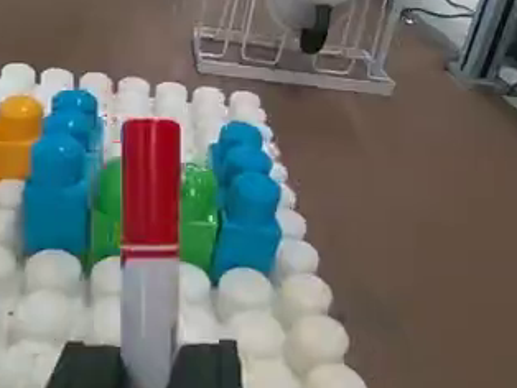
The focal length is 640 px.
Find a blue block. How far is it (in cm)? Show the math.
Location: (249, 234)
Edge pixels: (243, 267), (260, 175)
Apparent size = √((260 - 243)² + (267 - 175)²) = 94 px
True size ≈ 4.8 cm
Depth = focal length × true size / apparent size = 640 × 4.8 / 94 = 32.7 cm
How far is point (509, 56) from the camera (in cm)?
94.7
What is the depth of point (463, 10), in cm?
125.1
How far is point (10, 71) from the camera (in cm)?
51.3
